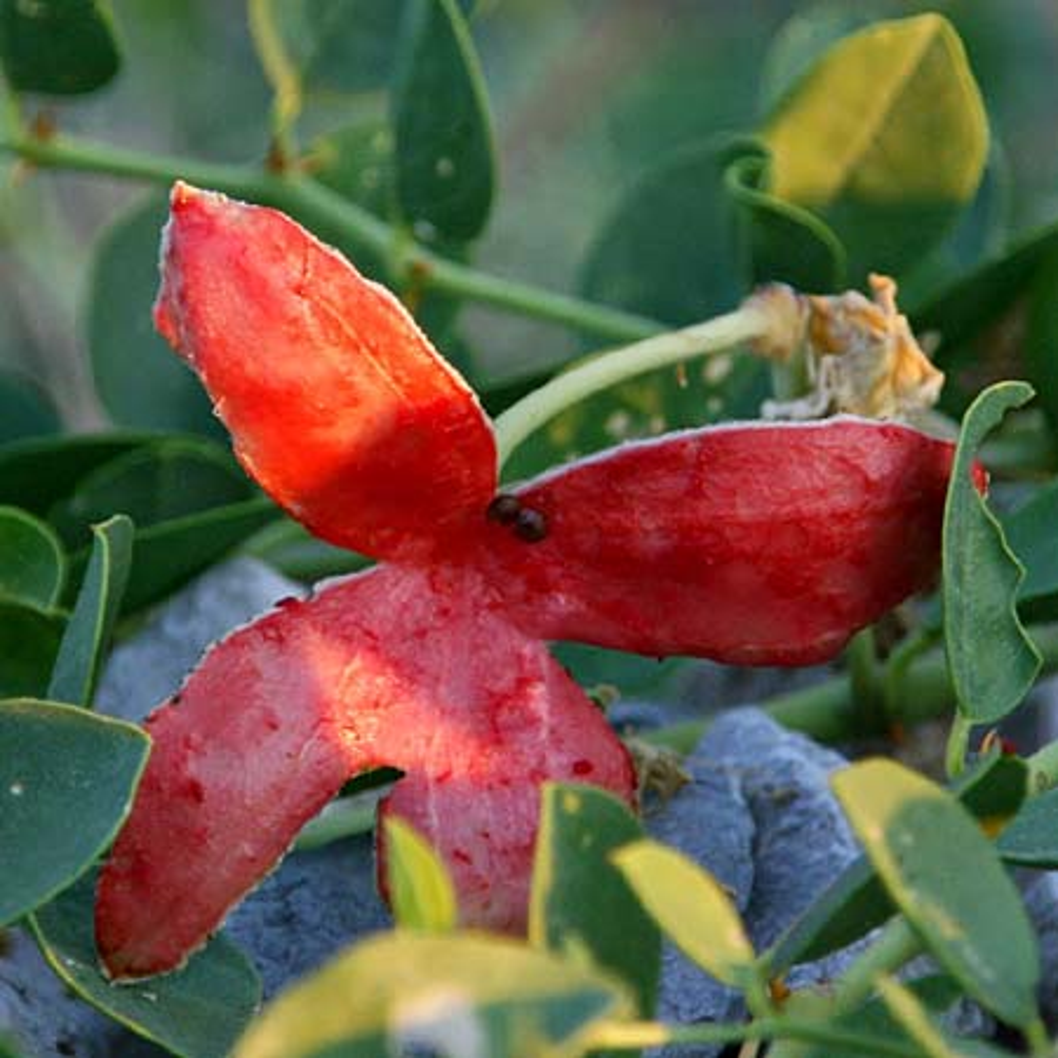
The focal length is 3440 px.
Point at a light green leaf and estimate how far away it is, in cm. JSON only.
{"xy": [983, 581], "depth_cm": 27.4}
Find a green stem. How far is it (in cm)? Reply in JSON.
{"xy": [626, 367], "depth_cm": 30.3}
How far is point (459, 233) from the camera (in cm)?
36.4
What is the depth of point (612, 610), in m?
0.285
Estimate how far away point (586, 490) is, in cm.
28.3
